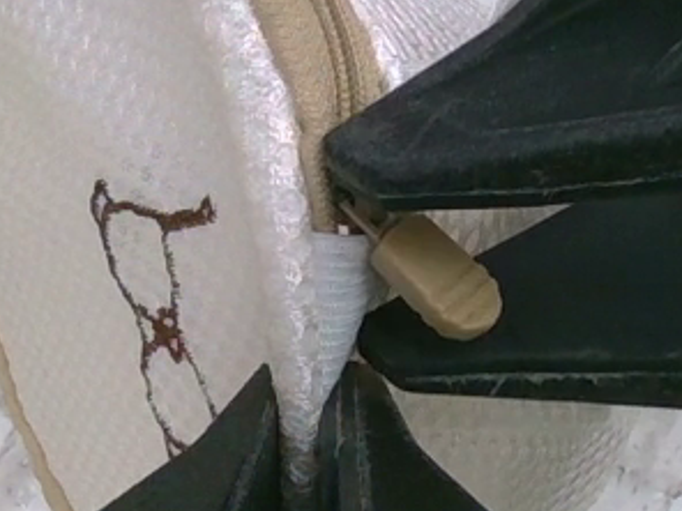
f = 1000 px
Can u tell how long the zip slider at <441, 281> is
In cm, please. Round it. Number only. 2
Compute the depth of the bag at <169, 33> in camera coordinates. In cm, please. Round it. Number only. 14
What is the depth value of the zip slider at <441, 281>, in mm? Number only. 120
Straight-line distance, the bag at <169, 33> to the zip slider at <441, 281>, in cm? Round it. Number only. 6
